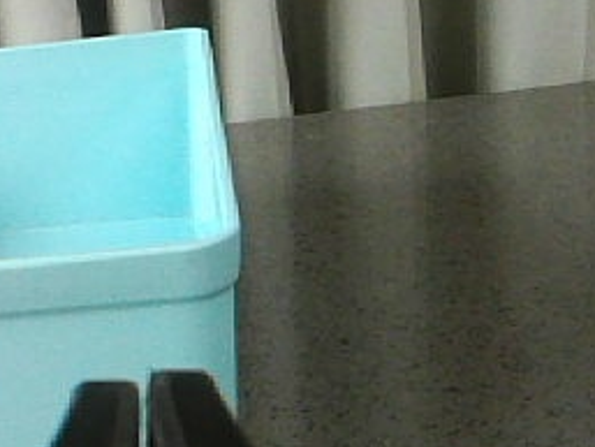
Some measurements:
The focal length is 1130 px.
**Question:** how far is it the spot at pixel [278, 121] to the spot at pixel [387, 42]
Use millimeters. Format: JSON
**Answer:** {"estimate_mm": 89}

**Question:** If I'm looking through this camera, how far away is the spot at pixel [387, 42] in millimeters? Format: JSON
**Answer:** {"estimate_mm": 764}

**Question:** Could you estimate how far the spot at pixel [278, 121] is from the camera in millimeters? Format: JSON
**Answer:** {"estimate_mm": 764}

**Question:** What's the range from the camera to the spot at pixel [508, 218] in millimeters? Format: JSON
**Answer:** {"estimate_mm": 569}

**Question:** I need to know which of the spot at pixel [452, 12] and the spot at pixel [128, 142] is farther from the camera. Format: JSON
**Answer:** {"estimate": "spot at pixel [452, 12]"}

